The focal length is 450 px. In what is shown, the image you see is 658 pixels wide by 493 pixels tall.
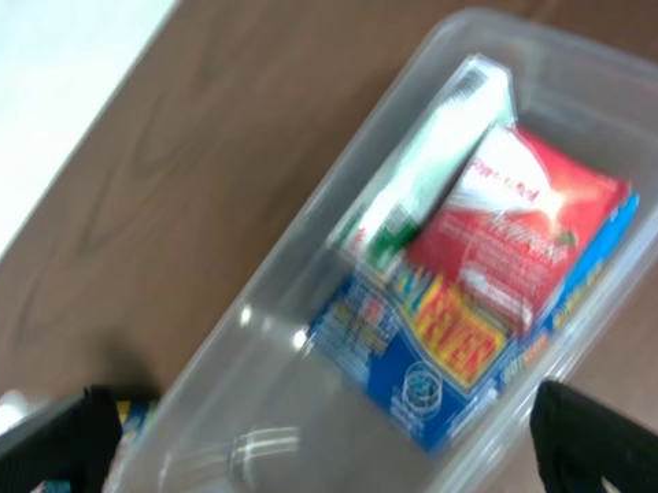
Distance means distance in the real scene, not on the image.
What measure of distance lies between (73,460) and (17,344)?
17.45 inches

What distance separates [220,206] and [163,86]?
6.25 inches

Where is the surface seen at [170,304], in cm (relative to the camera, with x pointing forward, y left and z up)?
(36.7, 13.3, -4.9)

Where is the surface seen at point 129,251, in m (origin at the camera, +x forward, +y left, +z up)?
(0.401, 0.183, -0.004)

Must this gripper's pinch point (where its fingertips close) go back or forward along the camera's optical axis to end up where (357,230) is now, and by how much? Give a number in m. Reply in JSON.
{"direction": "forward", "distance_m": 0.132}

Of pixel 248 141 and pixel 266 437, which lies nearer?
pixel 266 437

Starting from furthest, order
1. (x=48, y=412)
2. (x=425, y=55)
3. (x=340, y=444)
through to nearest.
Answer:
(x=340, y=444), (x=425, y=55), (x=48, y=412)

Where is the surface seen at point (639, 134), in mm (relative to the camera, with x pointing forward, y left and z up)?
(205, -141, 51)

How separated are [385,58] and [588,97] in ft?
0.57

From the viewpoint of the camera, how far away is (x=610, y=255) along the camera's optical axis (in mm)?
233

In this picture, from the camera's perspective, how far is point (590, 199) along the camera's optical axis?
8.18 inches

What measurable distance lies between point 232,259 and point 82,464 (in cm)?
27.7

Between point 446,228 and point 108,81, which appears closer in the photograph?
point 446,228

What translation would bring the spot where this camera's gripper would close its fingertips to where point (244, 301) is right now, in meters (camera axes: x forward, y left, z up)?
(0.130, 0.039, 0.006)

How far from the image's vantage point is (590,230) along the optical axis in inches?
8.06

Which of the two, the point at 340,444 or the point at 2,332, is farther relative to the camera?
the point at 2,332

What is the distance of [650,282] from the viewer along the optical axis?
0.799ft

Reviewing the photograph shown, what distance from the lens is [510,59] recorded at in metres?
0.22

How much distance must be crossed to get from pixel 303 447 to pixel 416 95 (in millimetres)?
229

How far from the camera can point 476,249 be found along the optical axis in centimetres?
21.8

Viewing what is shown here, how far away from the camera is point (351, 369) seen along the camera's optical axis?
0.859 feet

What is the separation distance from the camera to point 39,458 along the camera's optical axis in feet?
0.22

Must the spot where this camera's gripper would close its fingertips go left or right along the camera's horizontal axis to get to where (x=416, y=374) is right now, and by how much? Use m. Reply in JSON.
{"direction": "right", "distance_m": 0.052}

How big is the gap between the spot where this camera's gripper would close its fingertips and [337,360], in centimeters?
17.5

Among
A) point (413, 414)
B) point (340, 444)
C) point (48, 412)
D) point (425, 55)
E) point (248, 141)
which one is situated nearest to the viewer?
point (48, 412)

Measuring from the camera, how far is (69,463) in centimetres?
7.7

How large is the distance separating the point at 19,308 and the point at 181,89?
27.7cm
